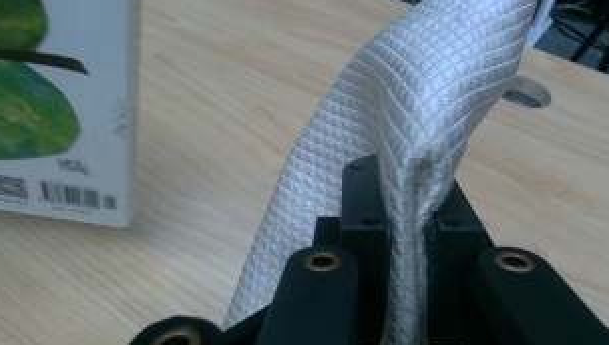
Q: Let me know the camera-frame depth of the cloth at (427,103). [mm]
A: 85 mm.
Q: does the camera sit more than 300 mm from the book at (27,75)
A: No.
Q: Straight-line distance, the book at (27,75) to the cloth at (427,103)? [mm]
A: 146 mm.
